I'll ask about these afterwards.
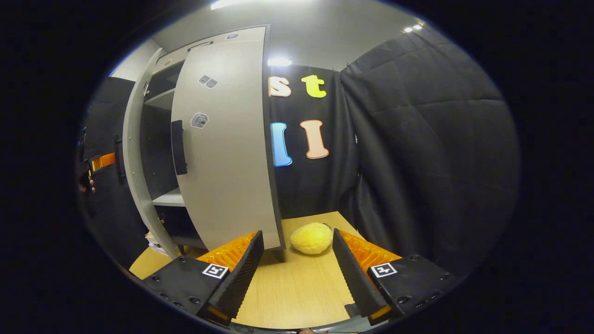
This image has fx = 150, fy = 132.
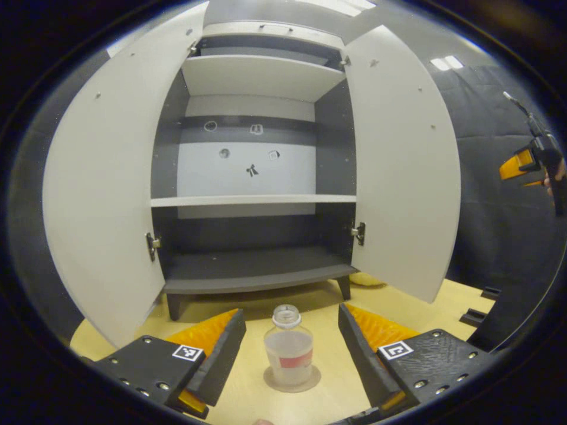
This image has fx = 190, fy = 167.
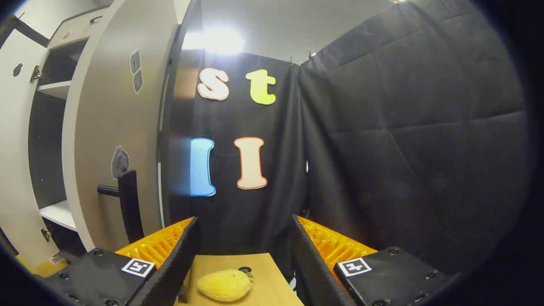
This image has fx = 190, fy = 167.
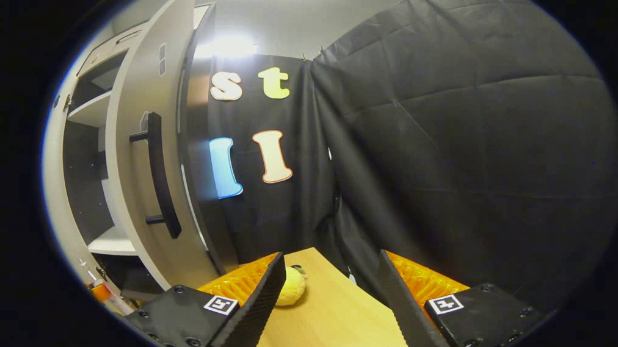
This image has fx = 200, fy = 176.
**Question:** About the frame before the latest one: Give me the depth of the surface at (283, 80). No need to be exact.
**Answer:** 1.05 metres

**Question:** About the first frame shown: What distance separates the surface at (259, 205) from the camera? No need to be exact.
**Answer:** 0.35 metres

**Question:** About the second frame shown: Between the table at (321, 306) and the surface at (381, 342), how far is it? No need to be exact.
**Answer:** 0.43 metres

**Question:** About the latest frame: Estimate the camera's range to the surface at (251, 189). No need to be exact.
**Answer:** 0.82 metres

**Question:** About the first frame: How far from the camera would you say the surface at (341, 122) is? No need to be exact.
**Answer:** 0.93 metres

